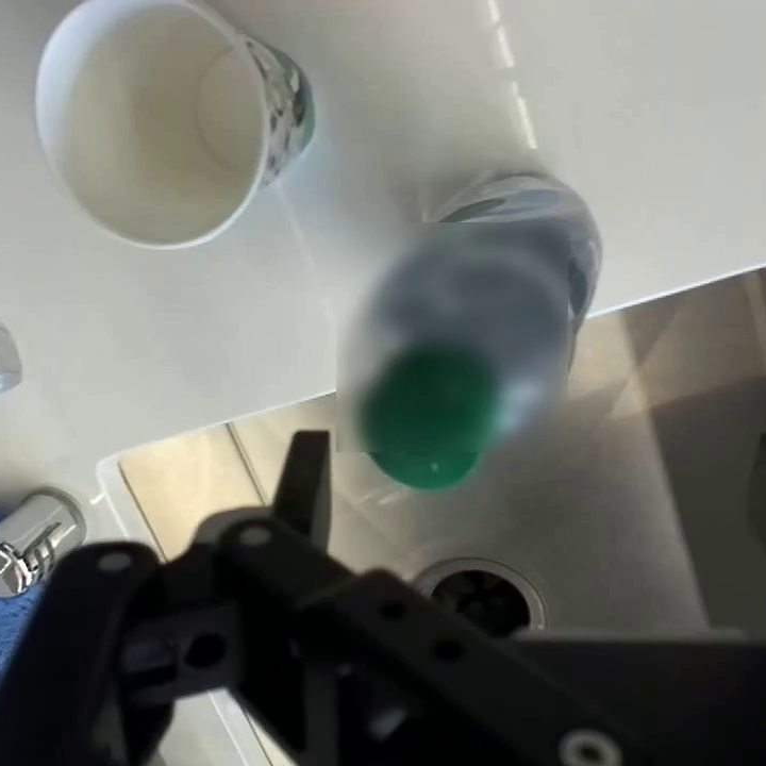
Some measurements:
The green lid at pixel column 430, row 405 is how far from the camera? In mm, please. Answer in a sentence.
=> The green lid at pixel column 430, row 405 appears at a camera distance of 173 millimetres.
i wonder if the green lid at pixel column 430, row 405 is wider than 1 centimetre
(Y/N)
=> Y.
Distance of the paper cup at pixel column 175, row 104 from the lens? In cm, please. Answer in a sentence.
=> The camera sees the paper cup at pixel column 175, row 104 at a depth of 35.9 centimetres.
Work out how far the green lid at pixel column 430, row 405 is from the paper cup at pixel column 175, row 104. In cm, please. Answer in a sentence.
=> The real-world distance between the green lid at pixel column 430, row 405 and the paper cup at pixel column 175, row 104 is approximately 25.3 centimetres.
